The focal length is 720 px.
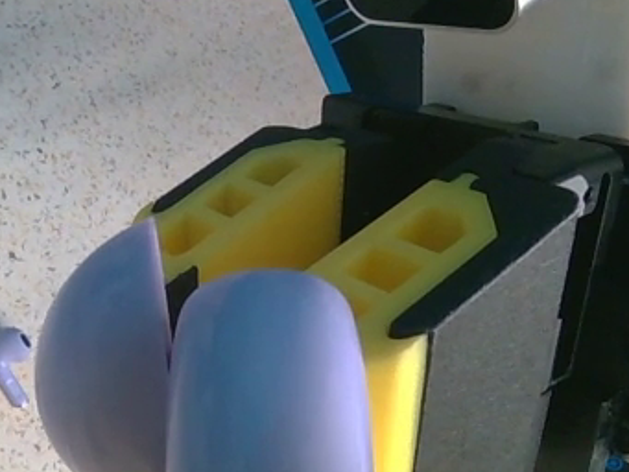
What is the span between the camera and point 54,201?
0.335m

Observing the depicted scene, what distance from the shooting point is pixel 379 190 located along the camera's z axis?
0.488 ft

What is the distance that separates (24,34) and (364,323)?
0.316 m

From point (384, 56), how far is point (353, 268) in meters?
0.602

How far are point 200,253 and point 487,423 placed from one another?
5.5cm

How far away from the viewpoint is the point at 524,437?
127 mm

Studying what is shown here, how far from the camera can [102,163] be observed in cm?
37.2

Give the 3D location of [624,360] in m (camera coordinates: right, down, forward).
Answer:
(0.057, 0.023, 0.135)

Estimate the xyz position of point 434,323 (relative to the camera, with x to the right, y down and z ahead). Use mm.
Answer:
(16, 12, 97)

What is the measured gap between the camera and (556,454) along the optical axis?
144 mm

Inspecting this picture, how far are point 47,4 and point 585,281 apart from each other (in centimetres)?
33.2

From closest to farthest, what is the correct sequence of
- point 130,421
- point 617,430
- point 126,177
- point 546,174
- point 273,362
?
1. point 273,362
2. point 130,421
3. point 546,174
4. point 617,430
5. point 126,177

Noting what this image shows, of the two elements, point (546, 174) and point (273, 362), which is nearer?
point (273, 362)

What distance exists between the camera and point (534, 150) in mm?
127

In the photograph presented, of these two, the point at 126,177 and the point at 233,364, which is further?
the point at 126,177

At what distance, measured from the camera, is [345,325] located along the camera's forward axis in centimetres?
7.2

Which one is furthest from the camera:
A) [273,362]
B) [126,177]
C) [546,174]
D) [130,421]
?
[126,177]

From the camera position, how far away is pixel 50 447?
0.290 m

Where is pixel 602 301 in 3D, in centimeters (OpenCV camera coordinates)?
(5.3, 1.2, 13.6)

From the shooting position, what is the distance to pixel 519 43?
5.95 inches

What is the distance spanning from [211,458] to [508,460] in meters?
0.079

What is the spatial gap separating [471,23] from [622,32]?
0.091ft
